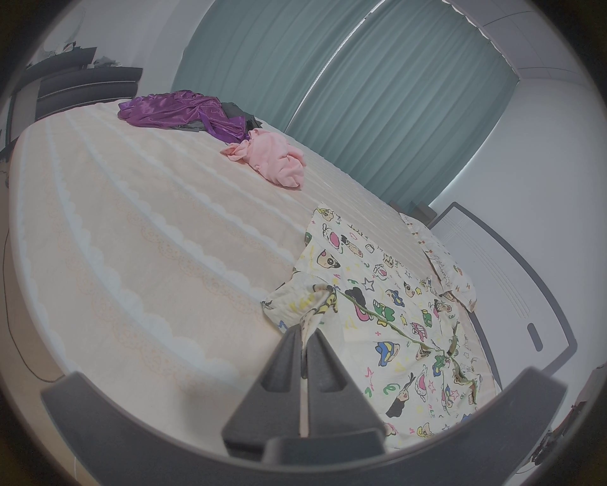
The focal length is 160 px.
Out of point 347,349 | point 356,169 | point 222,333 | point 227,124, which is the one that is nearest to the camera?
point 222,333

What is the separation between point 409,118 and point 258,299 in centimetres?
181.0

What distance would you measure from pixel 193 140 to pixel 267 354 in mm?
457

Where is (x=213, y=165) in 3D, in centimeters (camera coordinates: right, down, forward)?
(-17.5, -15.3, 28.2)

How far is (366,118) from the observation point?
1180mm

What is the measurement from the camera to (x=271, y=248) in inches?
8.30

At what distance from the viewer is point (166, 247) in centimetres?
13.1

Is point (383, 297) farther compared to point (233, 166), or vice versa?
point (233, 166)

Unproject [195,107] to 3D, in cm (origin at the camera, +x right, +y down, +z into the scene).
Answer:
(-30.8, -39.1, 33.2)

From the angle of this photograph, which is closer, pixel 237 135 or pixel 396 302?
pixel 396 302

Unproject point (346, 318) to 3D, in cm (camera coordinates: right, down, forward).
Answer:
(5.3, 8.8, 18.0)

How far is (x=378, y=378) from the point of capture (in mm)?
136

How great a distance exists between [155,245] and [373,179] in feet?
5.664

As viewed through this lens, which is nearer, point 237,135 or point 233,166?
point 233,166

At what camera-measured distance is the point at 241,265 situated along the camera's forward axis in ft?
0.554

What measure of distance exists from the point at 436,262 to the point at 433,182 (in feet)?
4.025

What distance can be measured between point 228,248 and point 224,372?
0.402 feet

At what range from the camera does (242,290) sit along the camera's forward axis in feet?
0.489

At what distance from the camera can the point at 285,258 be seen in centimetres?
21.3

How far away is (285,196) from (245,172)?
0.334ft

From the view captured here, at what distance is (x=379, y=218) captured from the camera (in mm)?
714

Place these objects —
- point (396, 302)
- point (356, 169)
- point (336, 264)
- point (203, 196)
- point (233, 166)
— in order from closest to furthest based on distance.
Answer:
point (203, 196)
point (336, 264)
point (396, 302)
point (233, 166)
point (356, 169)

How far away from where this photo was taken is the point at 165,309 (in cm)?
9.9
